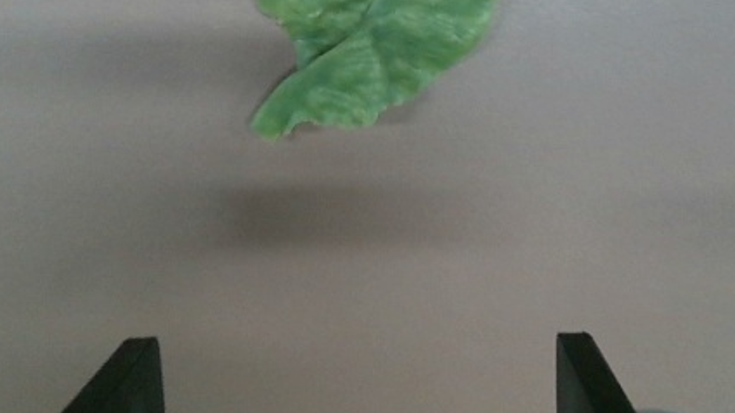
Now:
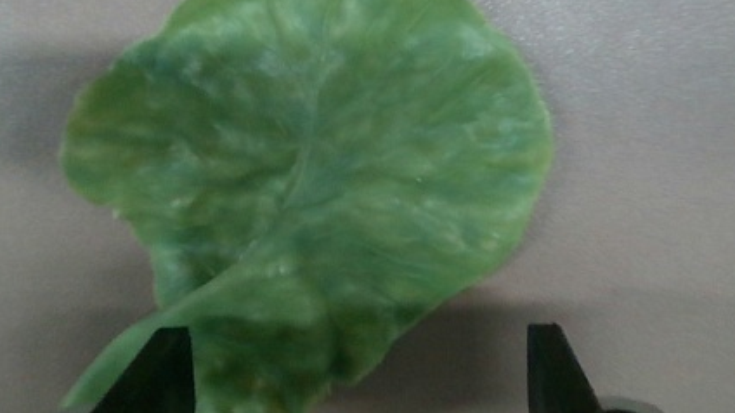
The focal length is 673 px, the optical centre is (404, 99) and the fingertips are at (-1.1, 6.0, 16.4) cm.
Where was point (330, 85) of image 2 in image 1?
out of view
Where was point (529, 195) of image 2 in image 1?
[489, 11]
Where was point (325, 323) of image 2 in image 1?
[385, 77]
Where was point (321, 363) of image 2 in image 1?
[382, 96]
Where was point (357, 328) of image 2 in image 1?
[402, 80]
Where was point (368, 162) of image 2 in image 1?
out of view
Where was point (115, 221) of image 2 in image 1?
[278, 25]
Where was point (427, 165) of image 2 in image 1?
out of view
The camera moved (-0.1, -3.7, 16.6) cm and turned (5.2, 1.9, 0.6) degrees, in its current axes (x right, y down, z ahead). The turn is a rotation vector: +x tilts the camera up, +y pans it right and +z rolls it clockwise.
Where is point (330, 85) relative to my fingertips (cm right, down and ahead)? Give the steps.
Same point in image 1: out of view, so can't triangulate
Depth by eye ~ 16.8 cm
Right of the camera = (x - centre x) * depth / focal length = (330 - 404) * 16.8 / 673 = -1.8 cm
Down from the camera = (y - centre y) * depth / focal length = (85 - 99) * 16.8 / 673 = -0.3 cm
From the fingertips = (right, down, depth) - fingertips = (-1.8, -0.3, 16.8) - (-1.1, 6.0, 16.4) = (-0.7, -6.3, 0.4) cm
Would closing now pinch that exact spot? no
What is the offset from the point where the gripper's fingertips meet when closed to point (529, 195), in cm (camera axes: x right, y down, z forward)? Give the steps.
Same point in image 1: (489, 11)
Lens distortion: small
Corrected for the turn = (489, 11) rotated by (-5.2, -1.9, -0.6) degrees = (465, 72)
Shift in y = 72 - 195 = -123 px
Pixels from centre = 72 - 99 = -27 px
Depth = (focal length * move down - pixels from centre * move ahead) / shift = (673 * (-3.7) - (-27) * 16.6) / (-123) = (-2490.1 - (-448.2)) / (-123) = -2041.9 / (-123) = 16.6 cm
Right of the camera = (x - centre x) * depth / focal length = (529 - 404) * 16.6 / 673 = 3.1 cm
Down from the camera = (y - centre y) * depth / focal length = (195 - 99) * 16.6 / 673 = 2.4 cm
From the fingertips = (right, down, depth) - fingertips = (3.1, 2.4, 16.6) - (-1.1, 6.0, 16.4) = (4.2, -3.6, 0.2) cm
Would closing now pinch that exact spot? no
